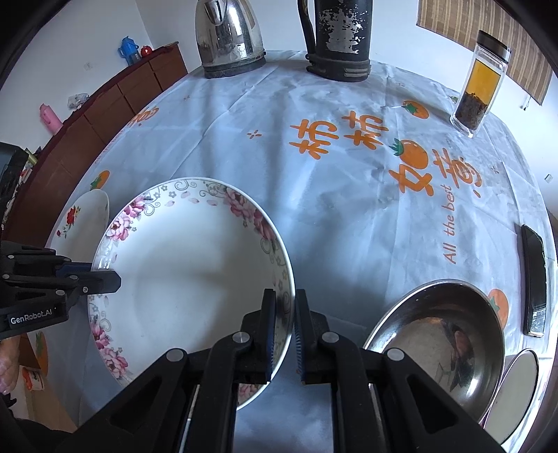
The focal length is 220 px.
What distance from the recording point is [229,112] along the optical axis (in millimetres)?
290

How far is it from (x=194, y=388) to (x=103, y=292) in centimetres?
12.8

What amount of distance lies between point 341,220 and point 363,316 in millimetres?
87

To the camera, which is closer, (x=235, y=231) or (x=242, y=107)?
(x=235, y=231)

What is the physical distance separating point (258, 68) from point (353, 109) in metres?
0.284

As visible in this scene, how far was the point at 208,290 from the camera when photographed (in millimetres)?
159

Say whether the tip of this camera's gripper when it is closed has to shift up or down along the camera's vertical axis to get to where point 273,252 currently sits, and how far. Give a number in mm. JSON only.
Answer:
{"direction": "up", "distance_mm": 28}

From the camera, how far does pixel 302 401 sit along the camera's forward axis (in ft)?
0.423

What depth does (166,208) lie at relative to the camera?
0.536ft

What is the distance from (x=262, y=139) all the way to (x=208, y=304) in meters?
0.202

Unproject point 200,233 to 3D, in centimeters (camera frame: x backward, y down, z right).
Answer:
(-16.9, -0.5, -6.7)

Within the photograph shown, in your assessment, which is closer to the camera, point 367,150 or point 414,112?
point 367,150

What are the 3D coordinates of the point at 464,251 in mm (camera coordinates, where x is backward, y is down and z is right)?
(-163, 12, 192)

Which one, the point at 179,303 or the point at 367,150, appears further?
the point at 367,150

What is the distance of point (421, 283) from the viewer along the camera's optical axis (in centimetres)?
15.8

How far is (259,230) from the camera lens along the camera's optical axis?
147 millimetres

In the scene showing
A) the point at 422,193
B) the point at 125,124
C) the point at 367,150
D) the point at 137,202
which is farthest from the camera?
the point at 125,124

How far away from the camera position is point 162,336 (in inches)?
5.87

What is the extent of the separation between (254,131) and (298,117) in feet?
0.215

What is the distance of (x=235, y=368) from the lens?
0.064 metres

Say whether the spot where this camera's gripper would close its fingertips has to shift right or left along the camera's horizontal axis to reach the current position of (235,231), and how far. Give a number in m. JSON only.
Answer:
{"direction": "left", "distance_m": 0.036}

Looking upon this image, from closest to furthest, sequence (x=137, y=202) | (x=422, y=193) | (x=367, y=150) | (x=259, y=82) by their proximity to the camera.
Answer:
1. (x=137, y=202)
2. (x=422, y=193)
3. (x=367, y=150)
4. (x=259, y=82)

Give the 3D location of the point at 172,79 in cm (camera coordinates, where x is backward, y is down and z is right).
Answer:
(-152.2, -164.8, -112.2)

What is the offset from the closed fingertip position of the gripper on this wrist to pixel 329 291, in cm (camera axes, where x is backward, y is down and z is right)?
(-3.5, 0.4, 3.7)

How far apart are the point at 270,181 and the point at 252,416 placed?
0.721 ft

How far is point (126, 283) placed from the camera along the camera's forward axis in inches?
6.11

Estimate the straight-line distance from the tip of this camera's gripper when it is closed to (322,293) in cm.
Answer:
4.8
